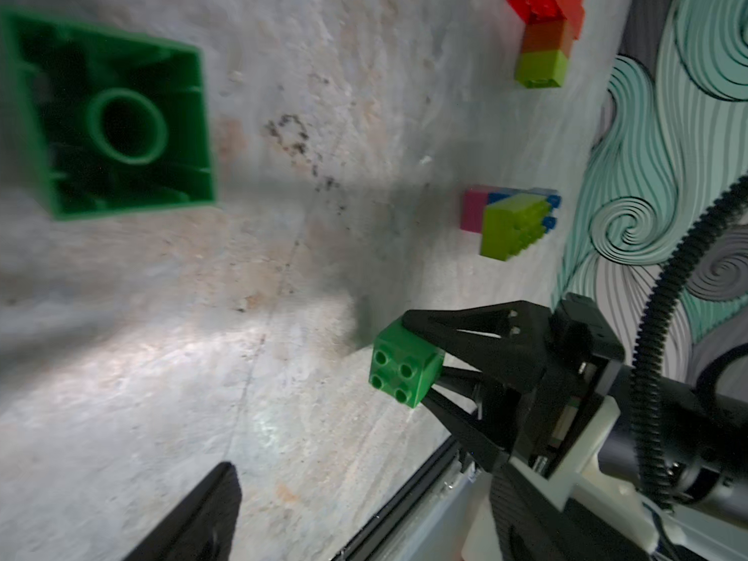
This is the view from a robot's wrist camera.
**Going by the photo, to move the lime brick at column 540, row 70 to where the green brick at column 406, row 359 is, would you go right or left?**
Left.

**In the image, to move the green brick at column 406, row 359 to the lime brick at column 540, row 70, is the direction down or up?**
Up.

